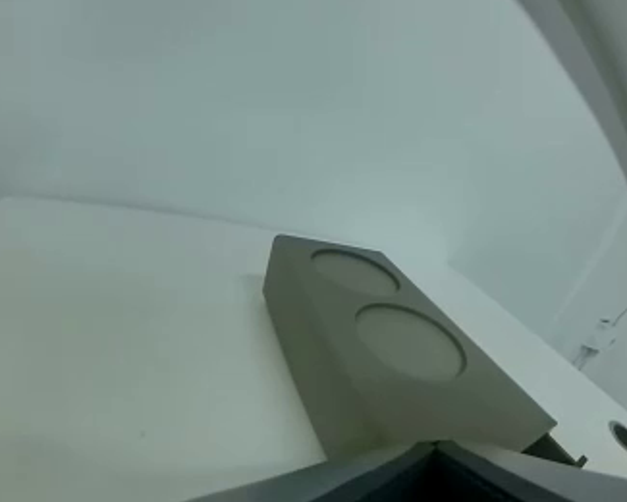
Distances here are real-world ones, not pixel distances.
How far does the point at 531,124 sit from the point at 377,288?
24.54 inches

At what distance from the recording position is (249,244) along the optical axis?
0.42m

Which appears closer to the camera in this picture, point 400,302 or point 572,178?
point 400,302

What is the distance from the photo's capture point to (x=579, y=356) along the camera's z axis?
4.104ft

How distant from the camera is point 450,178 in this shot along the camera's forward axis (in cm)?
54.8

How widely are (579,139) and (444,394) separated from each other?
907 mm

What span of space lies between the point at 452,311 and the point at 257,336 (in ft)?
0.95

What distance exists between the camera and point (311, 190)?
49.2 cm

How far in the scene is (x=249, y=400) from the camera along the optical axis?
188 mm

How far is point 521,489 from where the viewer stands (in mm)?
46

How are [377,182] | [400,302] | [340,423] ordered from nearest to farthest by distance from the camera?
1. [340,423]
2. [400,302]
3. [377,182]

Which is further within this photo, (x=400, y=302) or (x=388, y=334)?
(x=400, y=302)

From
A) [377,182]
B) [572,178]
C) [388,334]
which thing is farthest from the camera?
[572,178]

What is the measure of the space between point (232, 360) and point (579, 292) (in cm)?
155.7

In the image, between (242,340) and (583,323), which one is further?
(583,323)

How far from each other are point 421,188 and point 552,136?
419 mm

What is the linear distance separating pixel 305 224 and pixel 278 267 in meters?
0.27

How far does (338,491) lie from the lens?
2.50 inches

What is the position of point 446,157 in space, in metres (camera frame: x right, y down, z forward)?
(0.245, -0.193, 0.525)

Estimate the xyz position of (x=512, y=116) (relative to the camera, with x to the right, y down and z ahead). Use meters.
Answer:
(0.397, -0.315, 0.515)

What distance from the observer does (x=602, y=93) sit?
531 mm

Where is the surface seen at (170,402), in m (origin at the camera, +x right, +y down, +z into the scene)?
(-0.094, 0.087, 0.172)

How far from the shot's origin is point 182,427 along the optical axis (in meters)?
0.16
